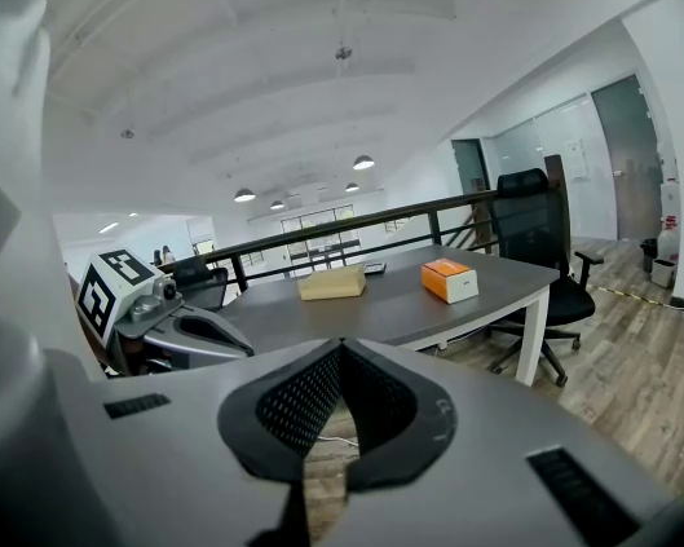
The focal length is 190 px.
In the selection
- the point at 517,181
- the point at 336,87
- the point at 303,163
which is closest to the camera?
the point at 517,181

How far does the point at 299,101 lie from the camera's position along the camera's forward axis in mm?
2828

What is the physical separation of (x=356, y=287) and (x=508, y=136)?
16.248 feet

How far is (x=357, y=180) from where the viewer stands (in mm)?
4914

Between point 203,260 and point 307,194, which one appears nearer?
point 203,260

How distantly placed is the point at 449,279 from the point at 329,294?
394mm

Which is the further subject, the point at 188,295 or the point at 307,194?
the point at 307,194

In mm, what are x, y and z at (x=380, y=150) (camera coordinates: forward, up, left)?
(4477, 3204, -1029)

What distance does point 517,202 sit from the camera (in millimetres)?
951

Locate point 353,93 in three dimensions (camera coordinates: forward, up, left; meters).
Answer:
(2.829, 3.413, -0.221)

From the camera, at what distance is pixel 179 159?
319.5 cm

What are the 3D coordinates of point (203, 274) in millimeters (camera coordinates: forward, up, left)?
(1089, -28, 865)

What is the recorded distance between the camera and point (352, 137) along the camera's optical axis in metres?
4.146

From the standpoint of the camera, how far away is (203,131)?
2.801 meters

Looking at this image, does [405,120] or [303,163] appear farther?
[303,163]

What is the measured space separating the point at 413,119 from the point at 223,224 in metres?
5.708

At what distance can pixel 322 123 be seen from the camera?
3.532 meters

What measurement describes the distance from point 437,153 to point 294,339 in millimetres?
4453

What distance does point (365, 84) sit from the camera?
2.626 m

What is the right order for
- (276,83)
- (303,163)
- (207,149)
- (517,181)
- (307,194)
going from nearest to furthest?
(517,181) < (276,83) < (207,149) < (303,163) < (307,194)

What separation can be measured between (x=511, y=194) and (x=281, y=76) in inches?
143.52

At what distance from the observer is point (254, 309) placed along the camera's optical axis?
2.443 feet

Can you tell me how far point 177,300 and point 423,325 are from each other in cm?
43.6
